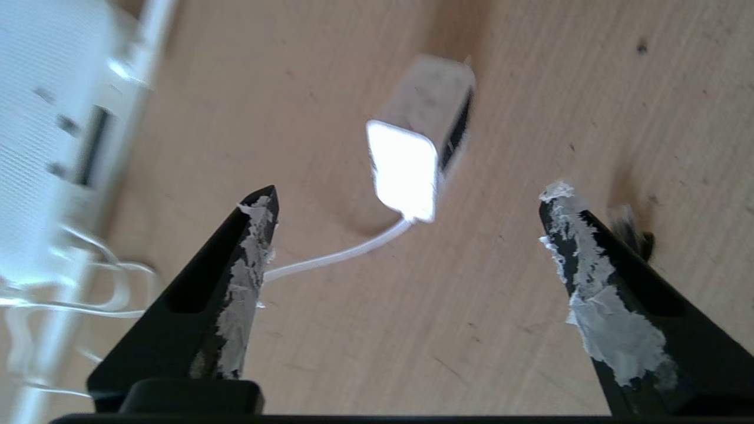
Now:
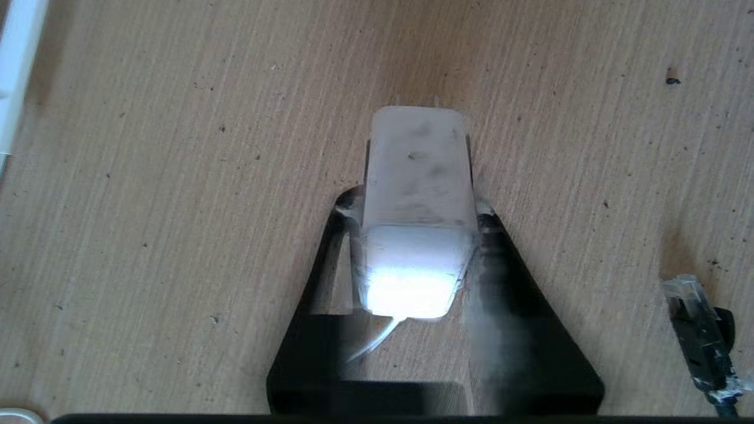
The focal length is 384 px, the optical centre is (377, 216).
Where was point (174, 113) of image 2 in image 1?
[256, 60]
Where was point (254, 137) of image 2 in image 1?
[311, 81]
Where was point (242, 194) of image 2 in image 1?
[298, 123]
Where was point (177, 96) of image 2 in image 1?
[259, 47]
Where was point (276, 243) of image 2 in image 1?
[319, 162]
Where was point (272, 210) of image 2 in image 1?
[318, 137]
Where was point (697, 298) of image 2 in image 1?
[626, 221]
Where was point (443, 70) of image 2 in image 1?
[457, 33]
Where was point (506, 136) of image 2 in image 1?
[499, 88]
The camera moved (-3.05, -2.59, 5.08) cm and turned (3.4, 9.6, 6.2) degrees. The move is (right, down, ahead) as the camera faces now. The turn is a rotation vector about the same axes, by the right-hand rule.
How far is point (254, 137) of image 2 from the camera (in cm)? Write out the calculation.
Match in image 1: (311, 81)
Lens distortion: small
Corrected for the turn = (311, 81) rotated by (-3.4, -9.6, -6.2) degrees = (230, 112)
Shift in y = 112 - 137 = -25 px
Pixels from centre = 112 - 216 = -104 px
Depth = (focal length · move down - pixels from centre · move ahead) / shift = (384 · (-2.59) - (-104) · 5.08) / (-25) = (-994.56 - (-528.32)) / (-25) = -466.24 / (-25) = 18.6 cm
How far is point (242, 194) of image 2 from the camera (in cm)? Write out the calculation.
Match in image 1: (298, 123)
Lens distortion: small
Corrected for the turn = (298, 123) rotated by (-3.4, -9.6, -6.2) degrees = (220, 156)
Shift in y = 156 - 194 = -38 px
Pixels from centre = 156 - 216 = -60 px
Depth = (focal length · move down - pixels from centre · move ahead) / shift = (384 · (-2.59) - (-60) · 5.08) / (-38) = (-994.56 - (-304.8)) / (-38) = -689.76 / (-38) = 18.2 cm
